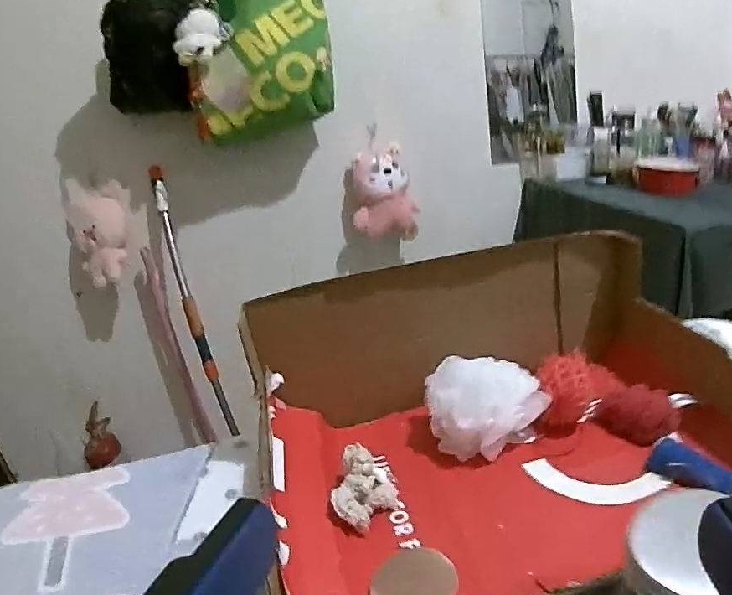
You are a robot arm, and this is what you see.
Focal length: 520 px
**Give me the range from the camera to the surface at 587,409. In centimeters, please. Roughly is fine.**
38 cm

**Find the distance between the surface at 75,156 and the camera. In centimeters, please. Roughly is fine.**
119 cm

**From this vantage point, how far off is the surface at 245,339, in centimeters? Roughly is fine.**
40 cm

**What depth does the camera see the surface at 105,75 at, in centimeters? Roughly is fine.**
114 cm

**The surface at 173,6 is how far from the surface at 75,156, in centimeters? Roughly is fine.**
48 cm

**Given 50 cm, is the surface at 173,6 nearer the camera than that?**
no

